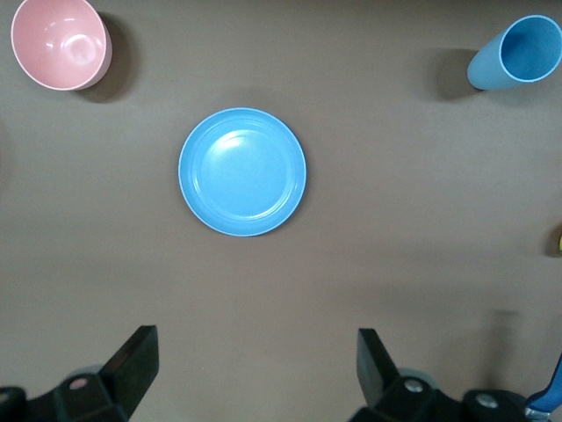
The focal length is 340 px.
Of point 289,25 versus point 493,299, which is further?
point 493,299

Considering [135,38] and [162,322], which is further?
[162,322]

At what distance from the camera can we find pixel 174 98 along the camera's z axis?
53.8 cm

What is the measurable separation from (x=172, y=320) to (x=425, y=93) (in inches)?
22.07

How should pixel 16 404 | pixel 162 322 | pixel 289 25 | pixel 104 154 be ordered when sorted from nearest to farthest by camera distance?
pixel 16 404 → pixel 289 25 → pixel 104 154 → pixel 162 322

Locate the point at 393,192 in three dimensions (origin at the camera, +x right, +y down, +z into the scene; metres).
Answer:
(0.179, -0.033, 0.548)

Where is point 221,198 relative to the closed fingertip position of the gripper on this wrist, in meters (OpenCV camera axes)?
(-0.089, -0.083, 0.388)

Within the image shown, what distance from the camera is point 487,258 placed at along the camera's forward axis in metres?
0.56

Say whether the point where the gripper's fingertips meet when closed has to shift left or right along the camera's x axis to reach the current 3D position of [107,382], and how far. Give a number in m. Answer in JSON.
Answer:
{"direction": "left", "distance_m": 0.048}

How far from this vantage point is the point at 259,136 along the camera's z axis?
0.54 meters

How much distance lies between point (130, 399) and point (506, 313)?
24.92 inches

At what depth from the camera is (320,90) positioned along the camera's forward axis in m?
0.53

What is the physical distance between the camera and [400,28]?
0.51m

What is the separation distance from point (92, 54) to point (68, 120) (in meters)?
0.11

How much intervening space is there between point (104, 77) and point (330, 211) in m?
0.42

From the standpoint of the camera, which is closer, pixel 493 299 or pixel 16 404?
pixel 16 404

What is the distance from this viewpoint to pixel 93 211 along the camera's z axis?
0.57 m

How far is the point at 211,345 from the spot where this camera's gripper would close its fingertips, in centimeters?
47.8

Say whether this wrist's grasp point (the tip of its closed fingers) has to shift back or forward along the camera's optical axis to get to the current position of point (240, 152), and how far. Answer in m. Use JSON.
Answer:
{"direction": "forward", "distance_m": 0.377}

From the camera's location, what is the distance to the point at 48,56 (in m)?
0.52

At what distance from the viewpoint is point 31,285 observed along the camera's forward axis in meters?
0.59

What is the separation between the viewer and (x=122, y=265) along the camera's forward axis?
0.58 meters

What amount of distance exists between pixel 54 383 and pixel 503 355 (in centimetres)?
80.0

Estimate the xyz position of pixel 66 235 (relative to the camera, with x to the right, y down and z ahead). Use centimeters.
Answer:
(-36.9, 3.9, 57.3)

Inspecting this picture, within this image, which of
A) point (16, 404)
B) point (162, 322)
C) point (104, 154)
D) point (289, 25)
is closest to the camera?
point (16, 404)

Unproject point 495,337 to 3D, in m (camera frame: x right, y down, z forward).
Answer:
(0.365, 0.214, 0.578)

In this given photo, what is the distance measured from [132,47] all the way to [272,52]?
0.725ft
